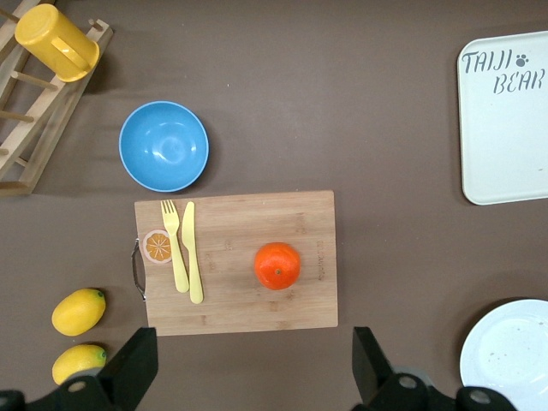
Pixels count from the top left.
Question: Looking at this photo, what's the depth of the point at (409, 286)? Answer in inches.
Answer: That's 22.8 inches.

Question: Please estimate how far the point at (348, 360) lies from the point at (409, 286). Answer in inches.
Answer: I'd say 6.8 inches.

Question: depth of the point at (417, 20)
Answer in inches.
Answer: Estimated at 20.6 inches.

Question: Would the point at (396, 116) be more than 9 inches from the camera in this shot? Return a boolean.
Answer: true

